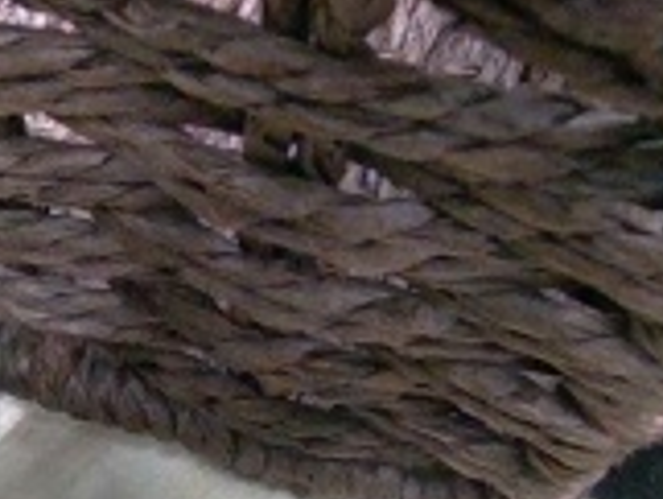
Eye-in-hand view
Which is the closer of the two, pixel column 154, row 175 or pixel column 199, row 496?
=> Pixel column 154, row 175
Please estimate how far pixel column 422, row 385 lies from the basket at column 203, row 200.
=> 0.9in
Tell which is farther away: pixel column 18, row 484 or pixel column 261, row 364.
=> Pixel column 18, row 484
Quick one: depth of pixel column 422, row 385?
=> 2.8in
